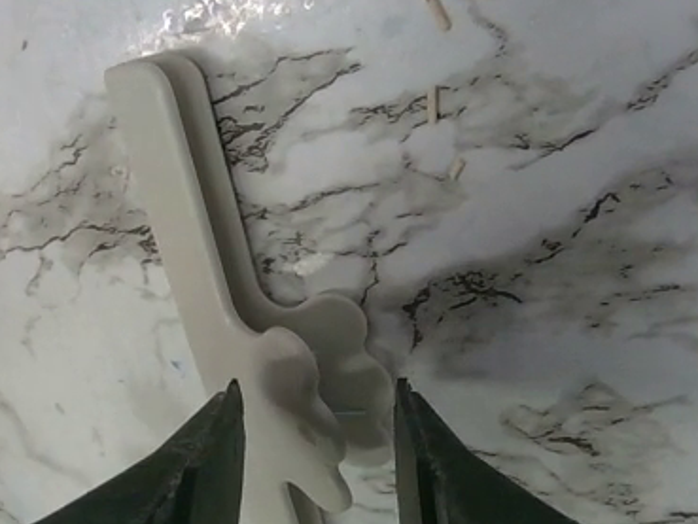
(1) I want to know how far point (392, 454) is from the camera. Measure in cm. Roughly is fine.
Solution: 17
(2) Which is farther from the spot the photo was taken from, point (354, 377) or point (606, 324)?
Solution: point (354, 377)
(3) Kindly provide the distance between point (167, 12) and point (354, 377). Measure in cm. Roughly is fine.
Solution: 8
(4) please estimate depth for point (167, 12)
Measure in cm. Roughly is fine.
Solution: 14
(5) Estimate the true distance between point (296, 137) and point (392, 454). Measure in cm. Roughly is fine.
Solution: 8
(6) Give me the direct distance from point (263, 97) to point (606, 324). Measure in cm. Roughly is fine.
Solution: 8
(7) How far back from the lens is point (263, 97), in cm? Roughly is fine.
Solution: 15
